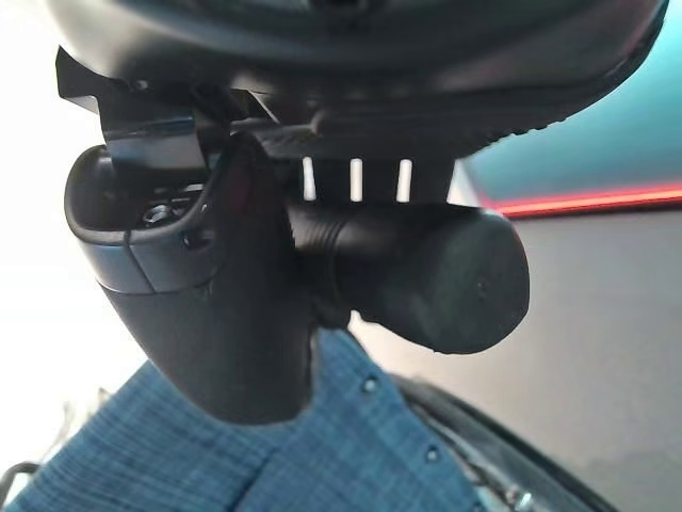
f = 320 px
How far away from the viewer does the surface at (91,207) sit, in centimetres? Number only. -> 6.0
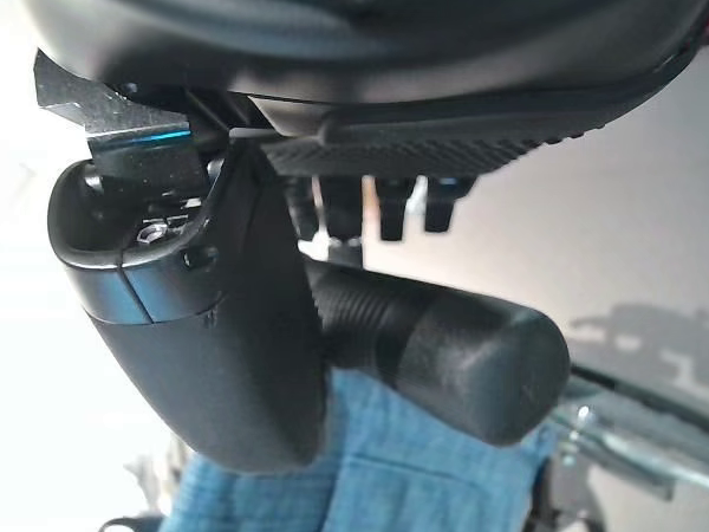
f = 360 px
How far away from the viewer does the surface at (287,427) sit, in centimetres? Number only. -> 8.0
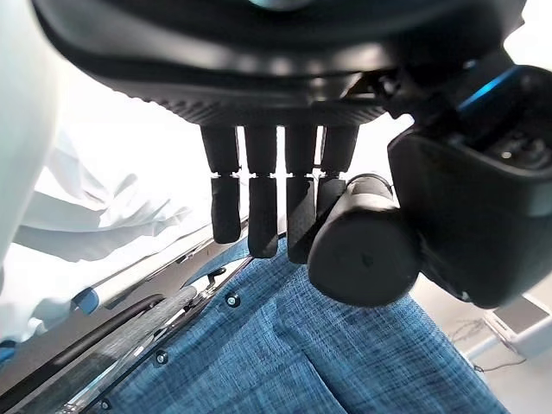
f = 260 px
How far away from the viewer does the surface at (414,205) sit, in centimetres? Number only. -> 6.6
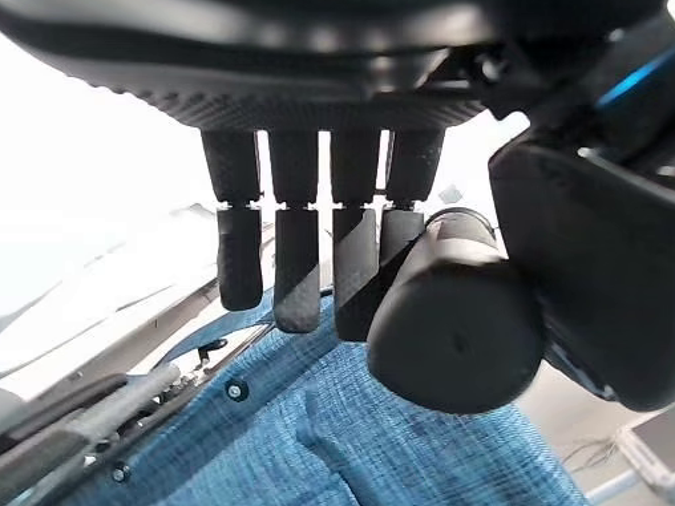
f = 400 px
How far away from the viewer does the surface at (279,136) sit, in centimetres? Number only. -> 10.6
